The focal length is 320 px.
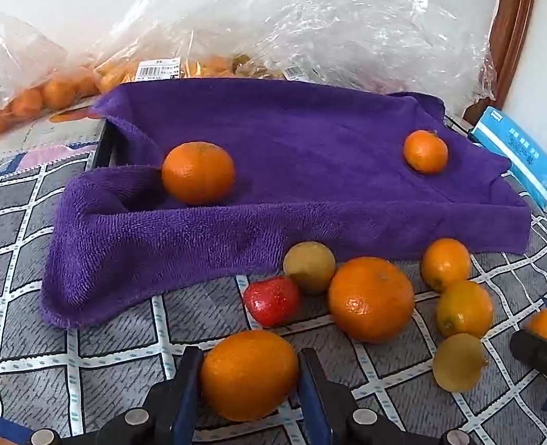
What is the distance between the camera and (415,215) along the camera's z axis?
0.164 meters

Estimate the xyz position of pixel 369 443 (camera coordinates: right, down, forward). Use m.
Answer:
(0.024, 0.051, 0.060)

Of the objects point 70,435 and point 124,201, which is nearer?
point 70,435

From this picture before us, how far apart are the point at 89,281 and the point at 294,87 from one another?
26.9cm

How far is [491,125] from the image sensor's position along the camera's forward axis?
1.169ft

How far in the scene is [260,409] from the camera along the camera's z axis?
0.093 m

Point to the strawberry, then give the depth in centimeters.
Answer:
[271,300], 12.4 centimeters

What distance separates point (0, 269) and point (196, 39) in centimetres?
30.4

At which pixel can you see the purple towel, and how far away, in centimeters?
[306,185], 21.6 centimeters

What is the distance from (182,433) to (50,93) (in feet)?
1.228

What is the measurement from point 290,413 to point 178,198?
12.2cm

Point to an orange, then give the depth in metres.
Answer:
(248, 375), 0.094 metres

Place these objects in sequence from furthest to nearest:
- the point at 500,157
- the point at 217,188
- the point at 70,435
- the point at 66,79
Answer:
the point at 66,79, the point at 500,157, the point at 217,188, the point at 70,435

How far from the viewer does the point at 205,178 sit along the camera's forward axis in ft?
0.544

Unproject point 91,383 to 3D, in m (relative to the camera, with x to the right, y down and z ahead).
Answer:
(-0.070, 0.060, 0.096)

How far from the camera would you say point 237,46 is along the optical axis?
0.351 metres

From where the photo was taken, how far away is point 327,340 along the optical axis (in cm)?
13.3

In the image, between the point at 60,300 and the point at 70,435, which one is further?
the point at 60,300

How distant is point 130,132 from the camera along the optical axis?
7.35 inches

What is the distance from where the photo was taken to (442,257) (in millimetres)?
159
